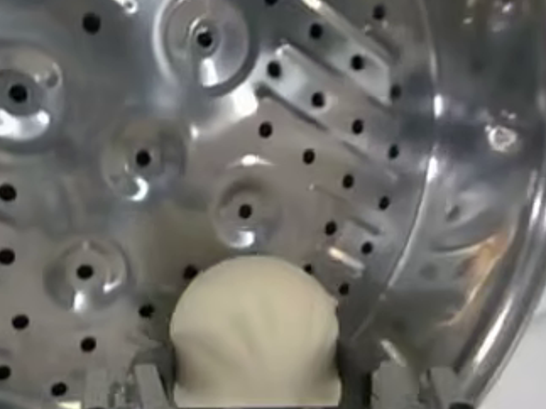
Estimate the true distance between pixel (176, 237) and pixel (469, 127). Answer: 13.6 centimeters
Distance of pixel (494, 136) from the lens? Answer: 24.2 centimeters
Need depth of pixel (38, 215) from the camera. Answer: 20.4 centimeters
